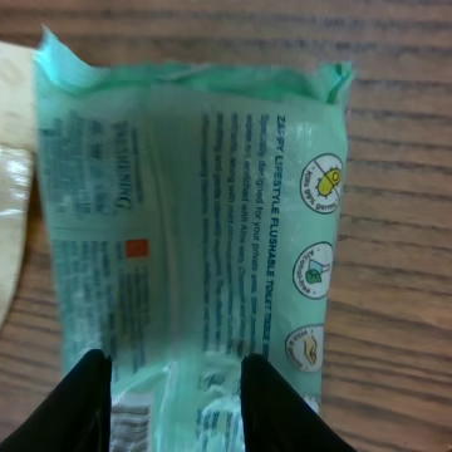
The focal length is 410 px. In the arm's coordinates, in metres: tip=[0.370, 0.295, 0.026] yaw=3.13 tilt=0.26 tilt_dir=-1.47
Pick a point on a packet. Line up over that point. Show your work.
Packet: at (192, 157)
Spot straight below the gripper: (187, 356)
Offset right in the picture ≈ 0.001 m
Offset up in the picture ≈ 0.050 m
Picture right, in the arm's axes = (cos(yaw), sin(yaw)) = (cos(3.13), sin(3.13)) = (-1.000, 0.012)
Picture up, in the arm's axes = (-sin(yaw), cos(yaw)) = (-0.012, -1.000)
Move = offset right * picture right + offset up * picture up = 0.001 * (-1.000, 0.012) + 0.050 * (-0.012, -1.000) = (-0.002, -0.050) m
New position = tip + move = (0.370, 0.295) + (-0.002, -0.050) = (0.368, 0.245) m
Distance to move = sqrt((-0.002)^2 + (-0.050)^2) = 0.050 m
Already lined up (within 0.02 m)? 0.050 >= 0.02, so no
